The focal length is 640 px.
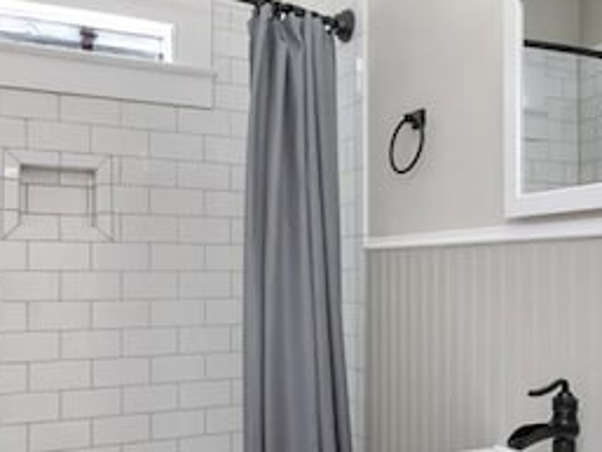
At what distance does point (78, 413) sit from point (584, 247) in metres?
1.84

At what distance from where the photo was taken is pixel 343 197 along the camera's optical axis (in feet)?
7.26

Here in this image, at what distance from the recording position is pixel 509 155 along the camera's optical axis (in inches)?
56.2

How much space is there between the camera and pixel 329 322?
1.92 m

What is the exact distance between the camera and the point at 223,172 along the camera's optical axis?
261 cm

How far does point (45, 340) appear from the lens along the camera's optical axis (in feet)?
7.52

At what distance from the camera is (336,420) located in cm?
188

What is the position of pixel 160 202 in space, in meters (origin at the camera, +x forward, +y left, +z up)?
(2.50, 0.52, 0.08)

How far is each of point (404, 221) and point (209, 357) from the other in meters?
1.07

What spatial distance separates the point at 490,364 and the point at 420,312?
32cm

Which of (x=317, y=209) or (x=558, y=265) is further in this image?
(x=317, y=209)

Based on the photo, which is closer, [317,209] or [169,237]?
[317,209]

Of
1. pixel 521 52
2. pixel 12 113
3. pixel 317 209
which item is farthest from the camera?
pixel 12 113

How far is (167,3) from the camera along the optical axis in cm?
259

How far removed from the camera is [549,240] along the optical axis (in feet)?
4.33

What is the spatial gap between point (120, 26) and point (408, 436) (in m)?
1.85

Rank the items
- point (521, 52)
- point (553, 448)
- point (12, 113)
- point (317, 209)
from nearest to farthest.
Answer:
point (553, 448), point (521, 52), point (317, 209), point (12, 113)

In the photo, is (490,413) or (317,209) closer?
(490,413)

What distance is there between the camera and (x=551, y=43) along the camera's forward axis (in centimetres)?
136

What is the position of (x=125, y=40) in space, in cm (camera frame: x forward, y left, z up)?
(259, 66, 69)

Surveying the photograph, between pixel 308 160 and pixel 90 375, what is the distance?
3.74 feet

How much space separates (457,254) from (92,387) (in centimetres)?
145

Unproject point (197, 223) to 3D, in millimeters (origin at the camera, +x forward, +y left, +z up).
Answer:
(2555, 393, -4)
